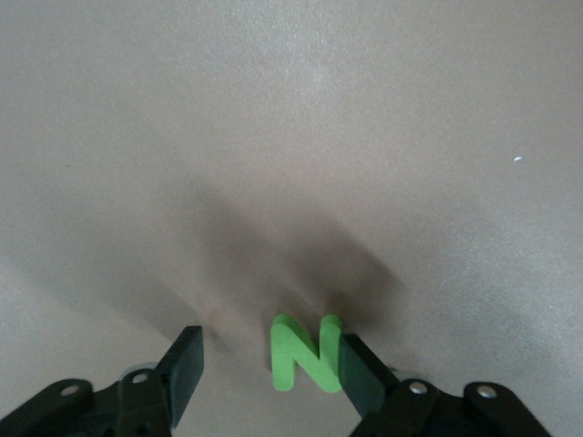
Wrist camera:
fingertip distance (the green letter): 2 cm
